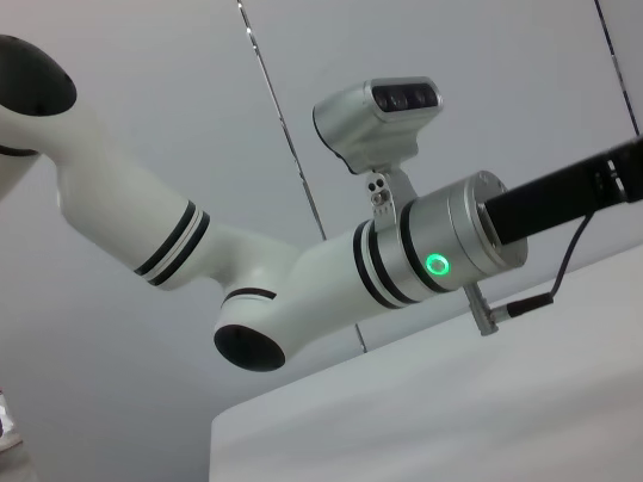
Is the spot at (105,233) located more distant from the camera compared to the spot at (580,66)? No.
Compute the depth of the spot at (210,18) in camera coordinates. About 31.7 inches.
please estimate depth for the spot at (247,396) About 33.2 inches.
